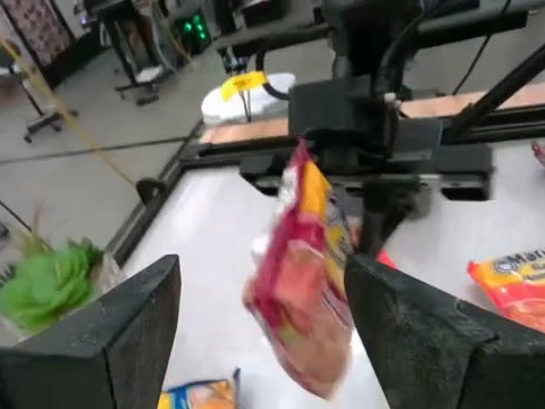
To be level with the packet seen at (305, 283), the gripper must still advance 62 mm.
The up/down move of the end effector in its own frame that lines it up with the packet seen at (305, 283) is 41 mm down.
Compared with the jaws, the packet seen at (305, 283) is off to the right.
